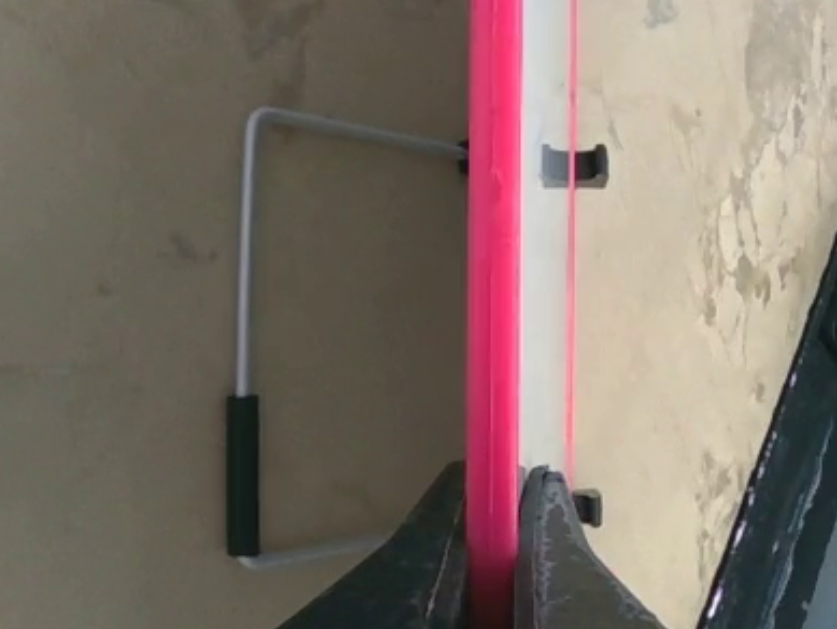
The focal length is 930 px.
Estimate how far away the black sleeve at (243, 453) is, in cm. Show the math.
Actual size: about 5.2 cm
Endpoints: (243, 397), (243, 554)
Apparent size = 554 - 397 = 157 px
Distance from the camera = focal length * actual size / apparent size = 930 * 5.2 / 157 = 30.8 cm
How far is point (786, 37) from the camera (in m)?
0.606
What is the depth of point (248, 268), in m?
0.307
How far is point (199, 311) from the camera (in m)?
0.294
